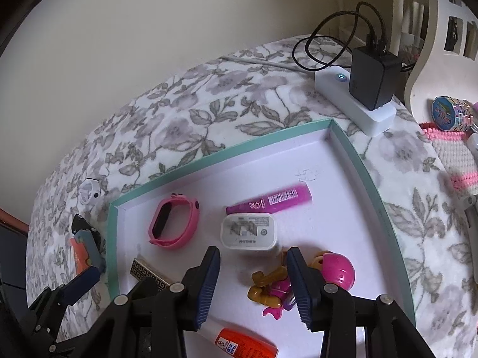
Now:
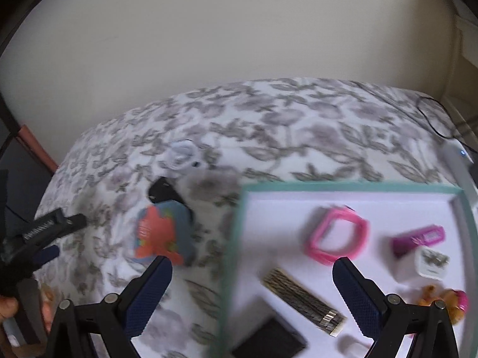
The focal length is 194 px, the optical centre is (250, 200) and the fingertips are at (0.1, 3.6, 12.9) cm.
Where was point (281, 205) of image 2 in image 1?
[141, 207]
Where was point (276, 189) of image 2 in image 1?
[131, 197]
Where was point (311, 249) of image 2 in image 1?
[151, 240]
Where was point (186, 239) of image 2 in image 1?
[96, 254]
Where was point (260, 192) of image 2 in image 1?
[123, 204]
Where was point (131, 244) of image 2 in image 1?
[75, 269]
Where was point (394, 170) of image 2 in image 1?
[241, 134]
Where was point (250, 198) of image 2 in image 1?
[120, 210]
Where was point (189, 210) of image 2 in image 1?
[93, 233]
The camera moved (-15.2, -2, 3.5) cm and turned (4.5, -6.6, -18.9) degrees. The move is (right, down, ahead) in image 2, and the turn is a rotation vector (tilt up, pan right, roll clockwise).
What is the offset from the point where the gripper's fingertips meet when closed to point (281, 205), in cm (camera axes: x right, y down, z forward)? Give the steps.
Match in image 1: (141, 207)
Lens distortion: too large to triangulate
Estimated depth ≈ 21.1 cm
Right of the camera = (x − centre x) × depth ÷ focal length = (281 − 250) × 21.1 ÷ 194 = 3.4 cm
Down from the camera = (y − centre y) × depth ÷ focal length = (205 − 200) × 21.1 ÷ 194 = 0.5 cm
Offset = (right, down, depth) − fingertips = (3.4, 0.5, 21.1) − (0.1, 3.6, 12.9) = (3.3, -3.1, 8.2) cm
Between the fingers? no
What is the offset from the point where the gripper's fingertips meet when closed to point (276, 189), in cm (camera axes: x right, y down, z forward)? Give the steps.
Match in image 1: (131, 197)
Lens distortion: too large to triangulate
Estimated depth ≈ 20.0 cm
Right of the camera = (x − centre x) × depth ÷ focal length = (276 − 250) × 20.0 ÷ 194 = 2.7 cm
Down from the camera = (y − centre y) × depth ÷ focal length = (189 − 200) × 20.0 ÷ 194 = -1.1 cm
Offset = (right, down, depth) − fingertips = (2.7, -1.1, 20.0) − (0.1, 3.6, 12.9) = (2.6, -4.7, 7.1) cm
Between the fingers? no
